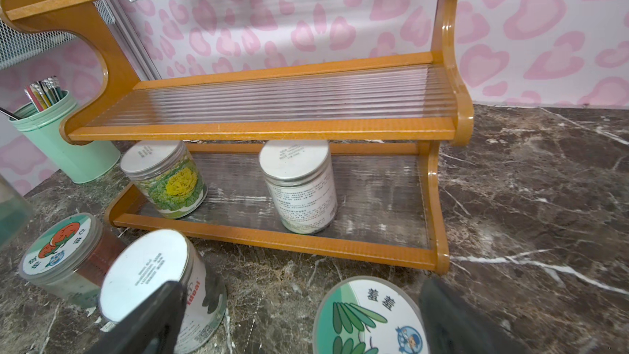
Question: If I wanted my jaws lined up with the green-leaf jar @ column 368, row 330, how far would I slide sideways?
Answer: Right: 51 mm.

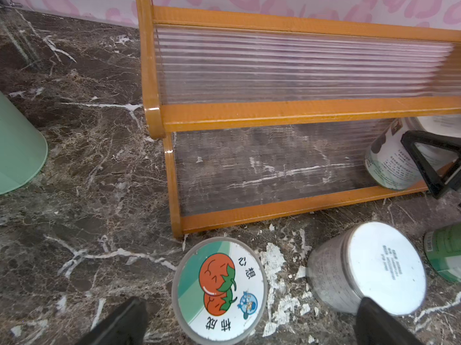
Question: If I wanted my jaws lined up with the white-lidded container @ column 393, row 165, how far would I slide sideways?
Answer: Right: 195 mm.

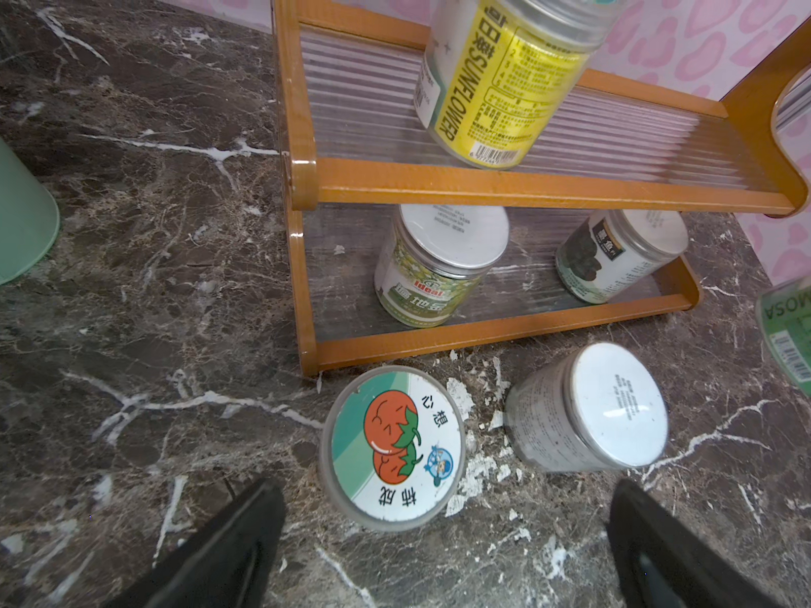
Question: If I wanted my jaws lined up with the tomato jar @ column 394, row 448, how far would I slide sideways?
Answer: Left: 27 mm.

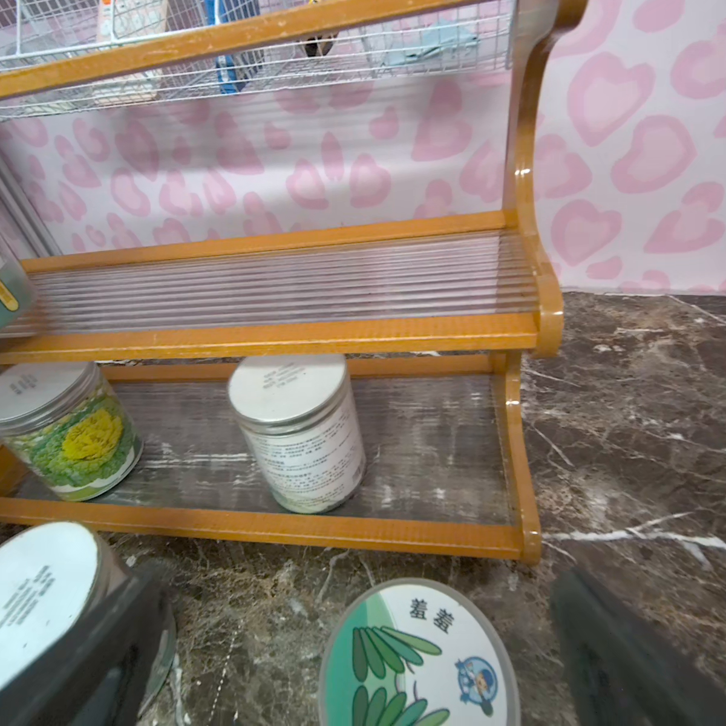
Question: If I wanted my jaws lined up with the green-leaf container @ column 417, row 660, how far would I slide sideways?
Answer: Right: 28 mm.

